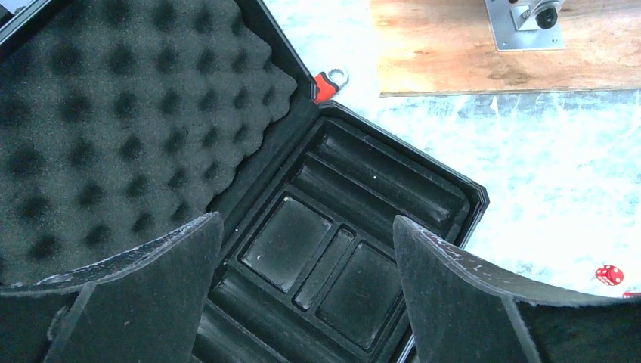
Operator: Seen from the camera, which is farther off, the point at x=425, y=96 or the point at x=260, y=17?
Robot: the point at x=425, y=96
Operator: What depth would a depth sensor at the camera report for the point at x=399, y=43, in centimeters? No need to be exact.
Robot: 45 cm
Operator: How far back from the lens is the point at x=33, y=234, in centimeters? No need to be exact.
Robot: 24 cm
